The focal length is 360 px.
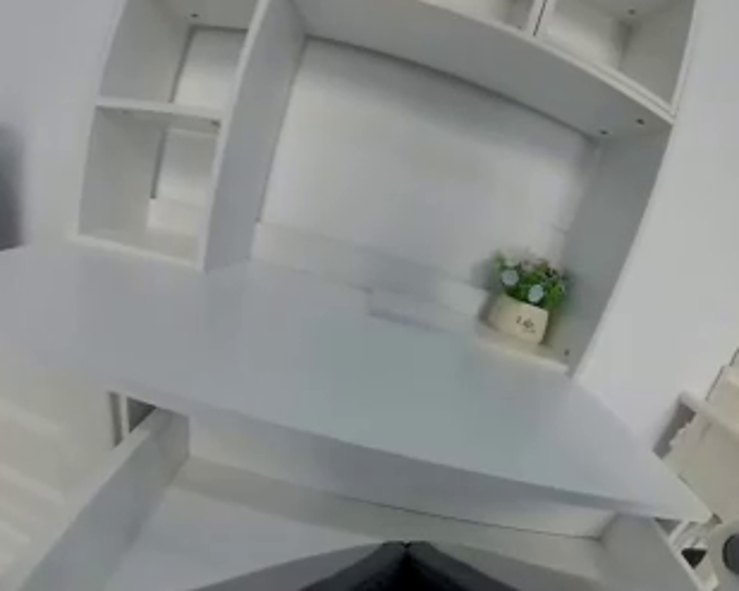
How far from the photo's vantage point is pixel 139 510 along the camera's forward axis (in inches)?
9.60

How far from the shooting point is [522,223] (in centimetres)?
79.0

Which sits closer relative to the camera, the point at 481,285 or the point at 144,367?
the point at 144,367

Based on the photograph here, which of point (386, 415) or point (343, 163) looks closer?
point (386, 415)

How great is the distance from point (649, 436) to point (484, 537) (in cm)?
96.3

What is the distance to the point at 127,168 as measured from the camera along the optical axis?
2.252 ft

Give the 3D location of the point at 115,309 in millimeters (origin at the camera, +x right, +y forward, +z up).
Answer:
(-279, 364, -6)

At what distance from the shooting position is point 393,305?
690 mm

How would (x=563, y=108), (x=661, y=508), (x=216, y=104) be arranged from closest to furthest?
(x=661, y=508) → (x=563, y=108) → (x=216, y=104)

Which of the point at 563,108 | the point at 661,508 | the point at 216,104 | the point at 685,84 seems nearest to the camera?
the point at 661,508

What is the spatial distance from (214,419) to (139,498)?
0.105 meters

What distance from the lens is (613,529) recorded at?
340mm

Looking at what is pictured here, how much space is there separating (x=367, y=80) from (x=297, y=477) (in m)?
0.766

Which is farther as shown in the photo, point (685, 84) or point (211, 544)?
point (685, 84)

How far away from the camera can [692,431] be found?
30.99 inches

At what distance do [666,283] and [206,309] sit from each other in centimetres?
104.6

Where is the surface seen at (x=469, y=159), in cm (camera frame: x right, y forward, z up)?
(21.2, 76.9, 30.2)

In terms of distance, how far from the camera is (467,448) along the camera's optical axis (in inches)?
11.08

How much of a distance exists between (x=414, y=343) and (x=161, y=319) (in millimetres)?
338

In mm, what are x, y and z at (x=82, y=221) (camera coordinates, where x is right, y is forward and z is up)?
(-523, 589, 155)

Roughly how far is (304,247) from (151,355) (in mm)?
543

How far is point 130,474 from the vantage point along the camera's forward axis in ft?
0.758

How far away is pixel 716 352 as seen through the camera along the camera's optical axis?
2.719ft
